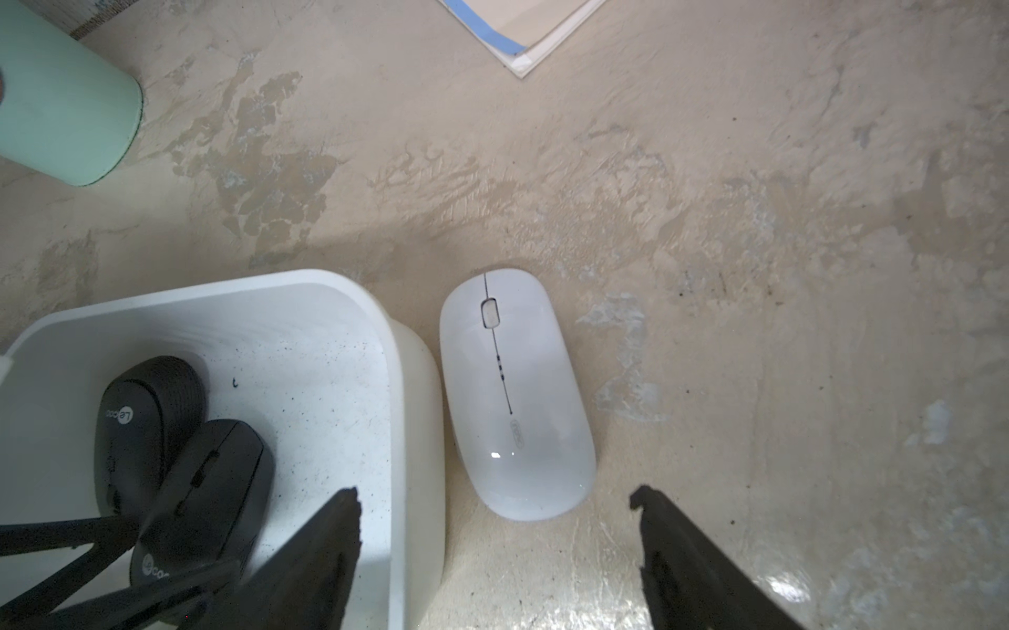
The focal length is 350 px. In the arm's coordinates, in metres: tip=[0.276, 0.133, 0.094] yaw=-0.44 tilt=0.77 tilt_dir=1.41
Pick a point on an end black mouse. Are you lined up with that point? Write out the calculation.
End black mouse: pixel (152, 410)
Going straight down, the gripper lands at: (534, 480)
Offset right in the picture ~ -0.223 m
Offset up in the picture ~ 0.025 m
Picture right, in the arm's axes = (cos(yaw), sin(yaw)) = (cos(-0.44), sin(-0.44)) = (0.905, -0.426)
Picture up, in the arm's axes = (-sin(yaw), cos(yaw)) = (0.426, 0.905)
Move = offset right * picture right + offset up * picture up = -0.223 * (0.905, -0.426) + 0.025 * (0.426, 0.905) = (-0.191, 0.118) m
New position = tip + move = (0.276, 0.133) + (-0.191, 0.118) = (0.085, 0.251) m
Length of the move = sqrt((-0.191)**2 + 0.118**2) = 0.225 m
Lined up (within 0.02 m)? 0.225 >= 0.02, so no
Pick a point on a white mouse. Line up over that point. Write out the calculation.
White mouse: pixel (520, 423)
Going straight down, the gripper lands at: (534, 480)
Offset right in the picture ~ -0.005 m
Offset up in the picture ~ 0.022 m
Picture right, in the arm's axes = (cos(yaw), sin(yaw)) = (cos(-0.44), sin(-0.44)) = (0.905, -0.426)
Picture up, in the arm's axes = (-sin(yaw), cos(yaw)) = (0.426, 0.905)
Move = offset right * picture right + offset up * picture up = -0.005 * (0.905, -0.426) + 0.022 * (0.426, 0.905) = (0.005, 0.022) m
New position = tip + move = (0.276, 0.133) + (0.005, 0.022) = (0.281, 0.155) m
Length of the move = sqrt(0.005**2 + 0.022**2) = 0.023 m
Lined up before the move (within 0.02 m)? 0.023 >= 0.02, so no
